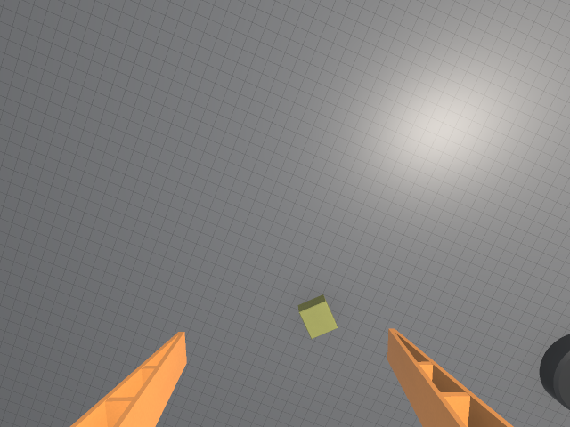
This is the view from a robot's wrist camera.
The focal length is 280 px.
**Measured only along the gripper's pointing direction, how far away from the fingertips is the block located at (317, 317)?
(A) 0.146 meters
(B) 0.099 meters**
(A) 0.146 meters

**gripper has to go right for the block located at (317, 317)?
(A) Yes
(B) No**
(A) Yes

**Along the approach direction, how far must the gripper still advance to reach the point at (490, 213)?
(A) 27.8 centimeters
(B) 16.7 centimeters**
(B) 16.7 centimeters

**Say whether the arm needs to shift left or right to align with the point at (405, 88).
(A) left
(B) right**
(B) right

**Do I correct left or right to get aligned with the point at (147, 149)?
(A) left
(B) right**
(A) left

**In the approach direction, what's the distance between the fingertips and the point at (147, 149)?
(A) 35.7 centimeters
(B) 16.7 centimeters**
(B) 16.7 centimeters

